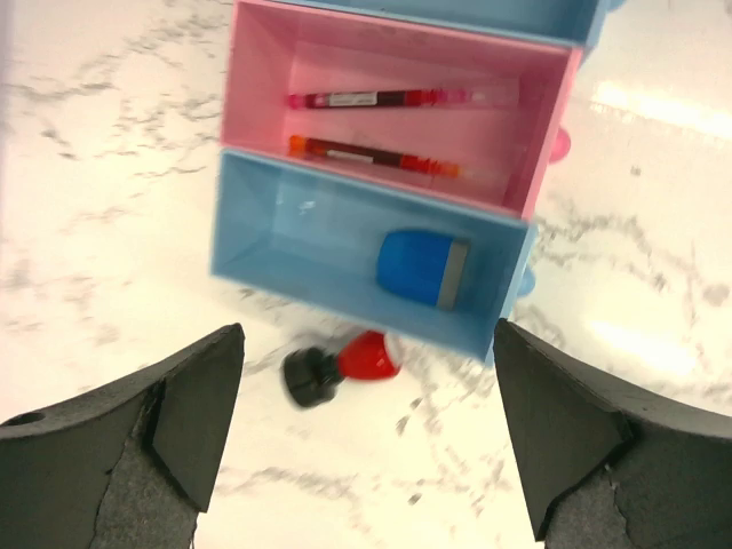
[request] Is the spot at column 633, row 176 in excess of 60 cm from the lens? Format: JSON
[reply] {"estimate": false}
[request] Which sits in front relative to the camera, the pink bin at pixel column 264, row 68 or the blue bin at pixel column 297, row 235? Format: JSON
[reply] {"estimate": "pink bin"}
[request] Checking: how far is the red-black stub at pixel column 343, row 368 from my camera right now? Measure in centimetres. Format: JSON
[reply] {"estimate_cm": 29.9}
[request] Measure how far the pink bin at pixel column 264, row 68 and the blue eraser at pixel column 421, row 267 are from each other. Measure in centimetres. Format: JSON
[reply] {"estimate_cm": 15.0}
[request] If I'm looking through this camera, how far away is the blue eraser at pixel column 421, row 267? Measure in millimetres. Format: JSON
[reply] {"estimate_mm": 273}
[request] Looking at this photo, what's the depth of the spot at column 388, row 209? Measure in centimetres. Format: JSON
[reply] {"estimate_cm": 29.4}
